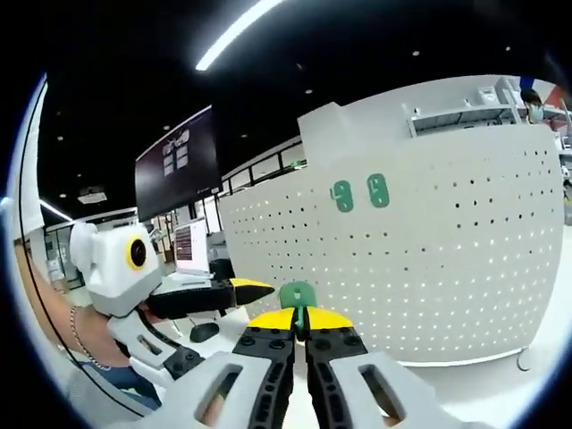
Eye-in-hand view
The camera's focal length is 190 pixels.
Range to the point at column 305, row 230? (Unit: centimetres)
31.4 centimetres
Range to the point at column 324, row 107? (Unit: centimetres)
263.1 centimetres
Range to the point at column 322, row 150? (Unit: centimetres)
277.4 centimetres
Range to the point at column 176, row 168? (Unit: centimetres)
63.4 centimetres
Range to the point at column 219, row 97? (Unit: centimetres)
216.0 centimetres
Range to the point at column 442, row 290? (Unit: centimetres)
18.9 centimetres
